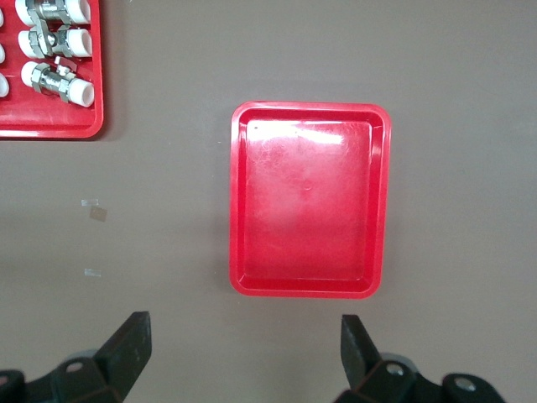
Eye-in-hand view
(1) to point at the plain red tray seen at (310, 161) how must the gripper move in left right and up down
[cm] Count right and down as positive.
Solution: (8.5, -8.4)
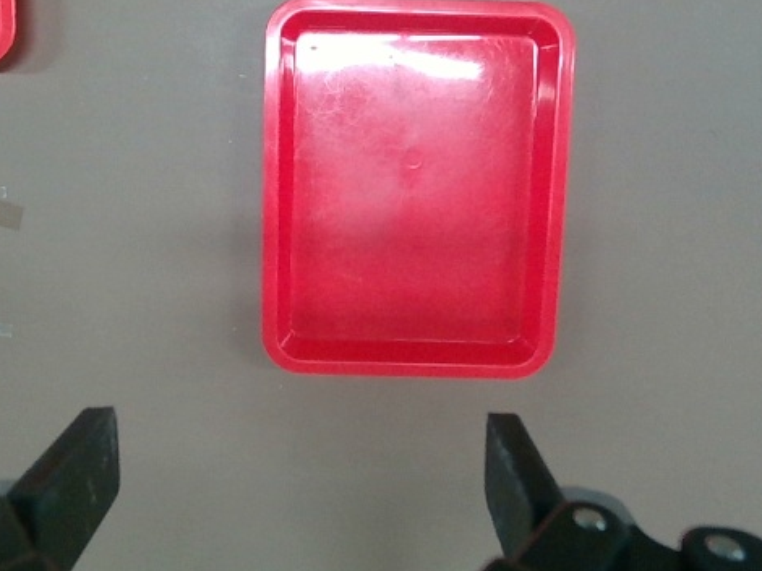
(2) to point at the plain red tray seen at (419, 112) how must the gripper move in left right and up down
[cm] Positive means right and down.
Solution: (7.7, -8.8)
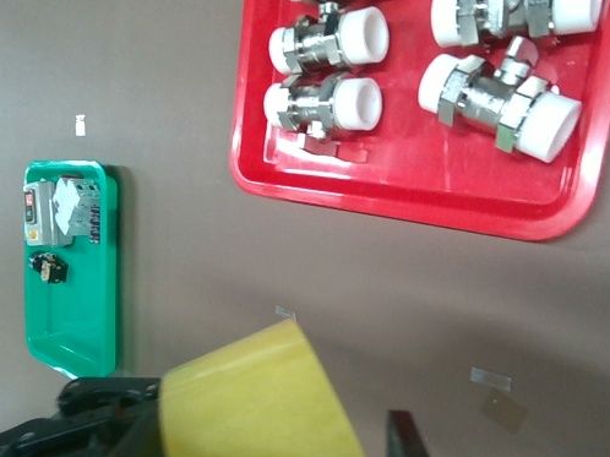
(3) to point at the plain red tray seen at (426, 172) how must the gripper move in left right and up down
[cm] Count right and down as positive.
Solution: (10.4, -10.2)
